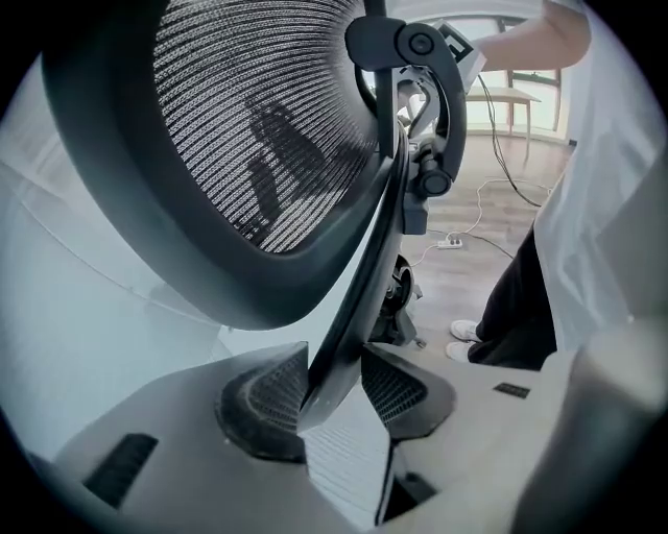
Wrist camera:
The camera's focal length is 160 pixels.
1. please estimate depth for the point at (x=442, y=274)
A: 191.9 cm B: 99.8 cm
B
2. 180 cm: is the point at (x=427, y=312) farther than that from the camera?
A: No B: Yes
A
3. Depth of the point at (x=442, y=320) from the viewer?
A: 86.4 cm B: 124.5 cm C: 41.6 cm D: 60.0 cm
A
4. The point at (x=427, y=312) from the point at (x=442, y=274), distance?
A: 29.4 cm B: 19.4 cm
A
5. the depth at the point at (x=438, y=348)?
A: 135.0 cm B: 228.7 cm C: 387.6 cm D: 79.6 cm
D
6. Is the point at (x=458, y=259) more distant from the camera than 200 cm?
A: No B: Yes
A
